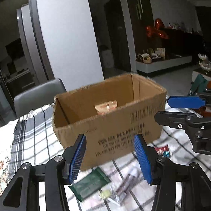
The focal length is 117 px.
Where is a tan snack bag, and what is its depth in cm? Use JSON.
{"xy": [105, 107], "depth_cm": 34.3}
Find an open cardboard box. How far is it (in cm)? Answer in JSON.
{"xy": [111, 128], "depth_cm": 20.9}
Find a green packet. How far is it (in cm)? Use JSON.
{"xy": [90, 183], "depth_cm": 21.7}
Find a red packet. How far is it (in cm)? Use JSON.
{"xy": [163, 150], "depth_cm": 25.0}
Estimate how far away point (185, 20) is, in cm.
235.1
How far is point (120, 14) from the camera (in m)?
2.14
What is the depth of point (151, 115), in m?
0.23
